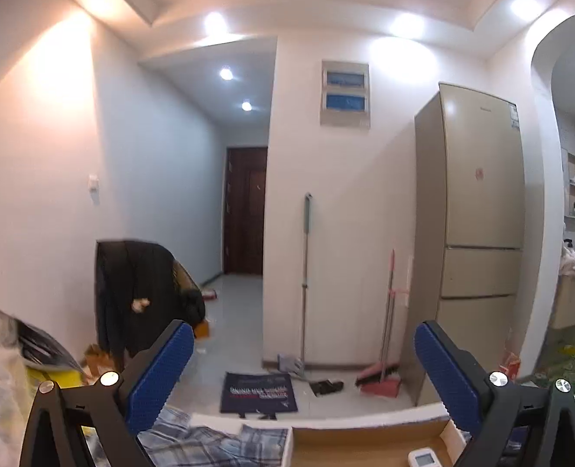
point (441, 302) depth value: 42.0 in
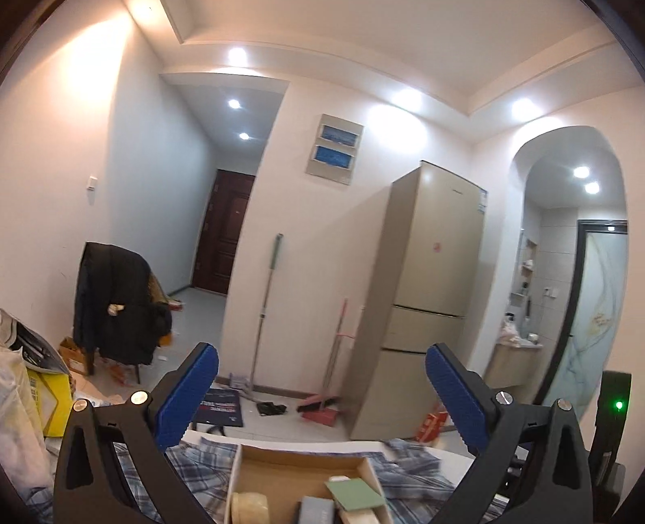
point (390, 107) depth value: 66.3 in
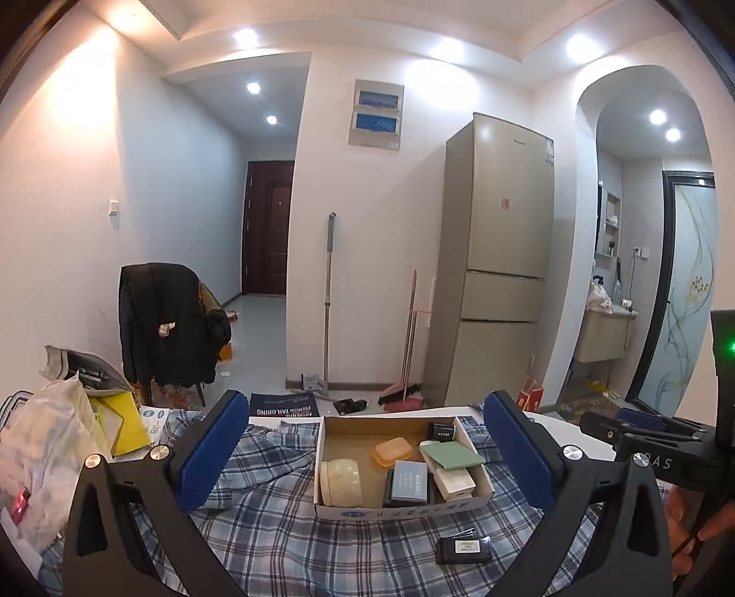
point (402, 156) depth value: 61.1 in
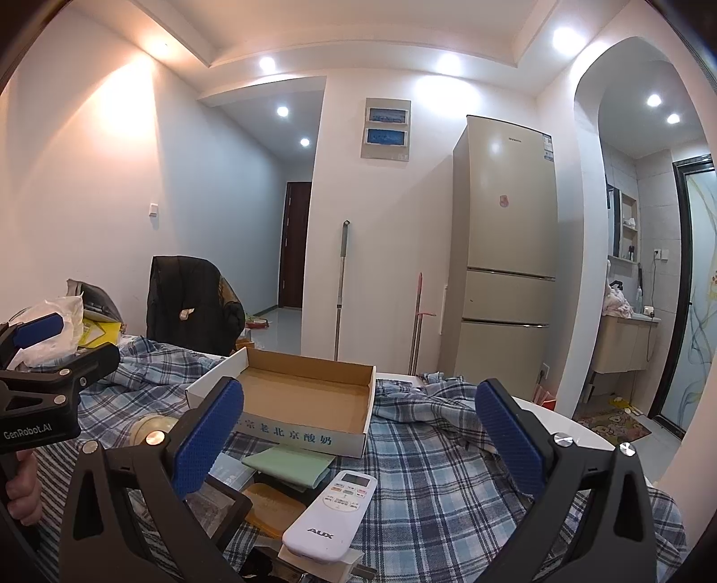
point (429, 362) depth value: 69.2 in
